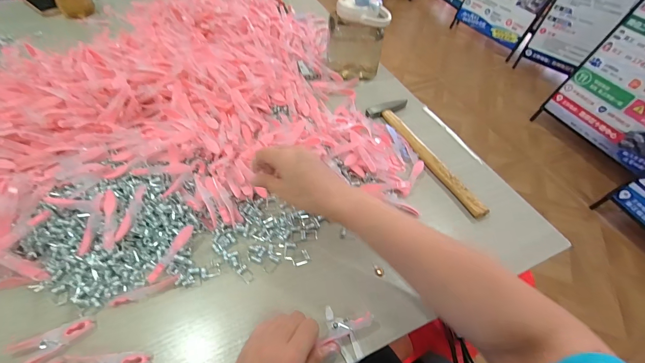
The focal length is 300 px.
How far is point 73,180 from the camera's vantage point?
1.358ft

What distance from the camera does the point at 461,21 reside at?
7.759 ft

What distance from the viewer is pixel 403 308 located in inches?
13.89

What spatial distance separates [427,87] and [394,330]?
1681 mm

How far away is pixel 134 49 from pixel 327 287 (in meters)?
0.576

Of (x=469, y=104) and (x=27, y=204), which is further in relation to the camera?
(x=469, y=104)

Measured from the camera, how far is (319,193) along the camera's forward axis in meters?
0.319

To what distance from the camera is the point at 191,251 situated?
38.7 centimetres

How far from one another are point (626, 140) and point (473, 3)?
1.460 meters

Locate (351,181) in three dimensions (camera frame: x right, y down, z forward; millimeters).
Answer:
(46, 0, 469)

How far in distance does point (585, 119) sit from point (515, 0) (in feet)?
3.466

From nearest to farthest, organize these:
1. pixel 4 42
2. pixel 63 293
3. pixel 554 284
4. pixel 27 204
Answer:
1. pixel 63 293
2. pixel 27 204
3. pixel 4 42
4. pixel 554 284

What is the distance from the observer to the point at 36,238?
372 mm

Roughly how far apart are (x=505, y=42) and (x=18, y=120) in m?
2.572

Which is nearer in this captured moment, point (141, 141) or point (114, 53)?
point (141, 141)

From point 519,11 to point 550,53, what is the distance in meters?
0.357

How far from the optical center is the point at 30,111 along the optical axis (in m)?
0.452

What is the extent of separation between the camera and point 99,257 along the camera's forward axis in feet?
1.189

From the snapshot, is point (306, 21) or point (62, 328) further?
point (306, 21)

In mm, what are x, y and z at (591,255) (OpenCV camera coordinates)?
(1027, 281, 1136)

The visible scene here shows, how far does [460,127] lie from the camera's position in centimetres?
157.0

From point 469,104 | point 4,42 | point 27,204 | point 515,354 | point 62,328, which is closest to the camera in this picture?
point 515,354

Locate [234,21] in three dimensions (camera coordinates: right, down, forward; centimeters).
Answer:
(-20.1, -36.7, 68.3)
